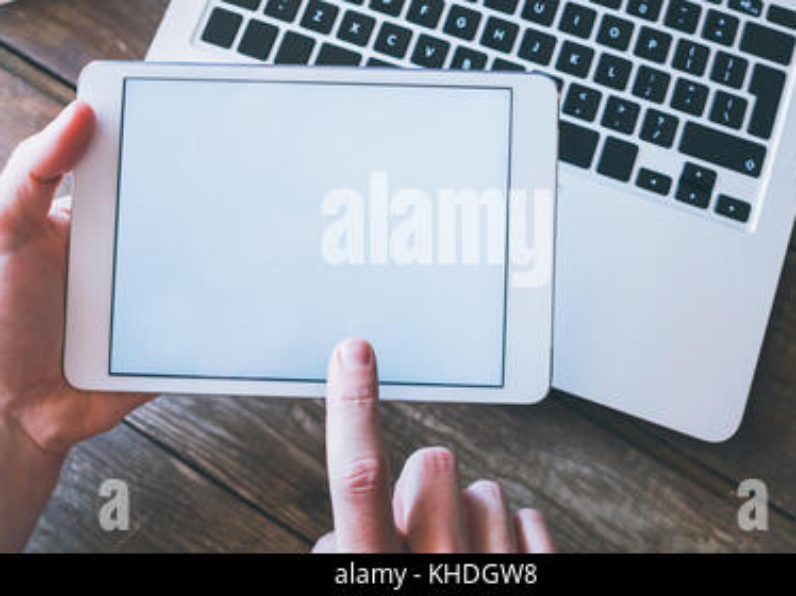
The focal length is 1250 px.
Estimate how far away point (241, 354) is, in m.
0.554
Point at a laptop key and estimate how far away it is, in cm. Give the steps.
Location: (722, 150)
Endpoints: (684, 135), (763, 162)
Span in pixels = sqrt((763 - 684)^2 + (162 - 135)^2) = 83 px
True span: about 3.9 cm
Depth = focal length * true span / span in pixels = 1250 * 3.9 / 83 = 58.7 cm
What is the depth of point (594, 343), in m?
0.577
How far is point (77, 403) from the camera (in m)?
0.588
